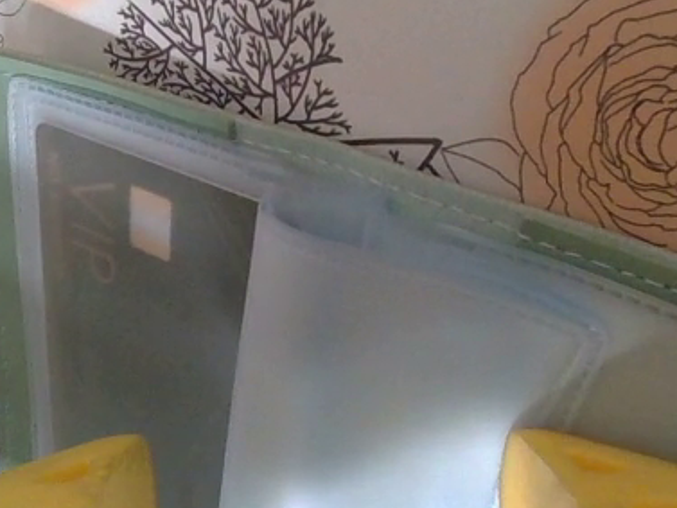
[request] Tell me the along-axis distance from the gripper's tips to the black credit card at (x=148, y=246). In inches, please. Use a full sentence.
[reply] Moving straight along its axis, the tool tip reaches the level of the black credit card at (x=148, y=246) after 1.1 inches.
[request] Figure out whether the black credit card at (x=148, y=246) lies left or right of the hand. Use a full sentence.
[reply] The black credit card at (x=148, y=246) is positioned to the gripper's left.
